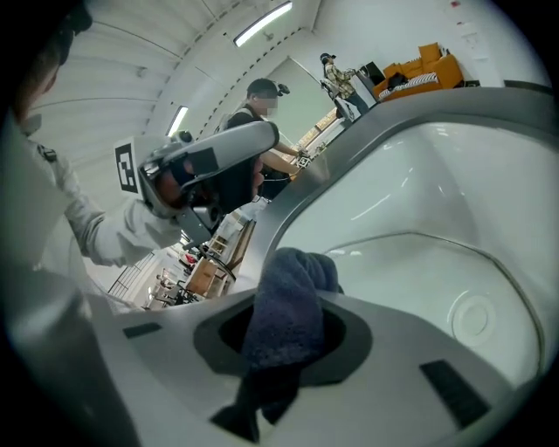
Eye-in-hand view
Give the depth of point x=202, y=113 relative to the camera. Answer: 2.17 m
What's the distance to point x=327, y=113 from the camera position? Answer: 2.78 m
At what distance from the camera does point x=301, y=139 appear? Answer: 3.22 m
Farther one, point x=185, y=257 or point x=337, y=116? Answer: Point x=185, y=257
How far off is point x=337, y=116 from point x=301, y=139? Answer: 1.11 m
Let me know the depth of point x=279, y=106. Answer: 2.71 m
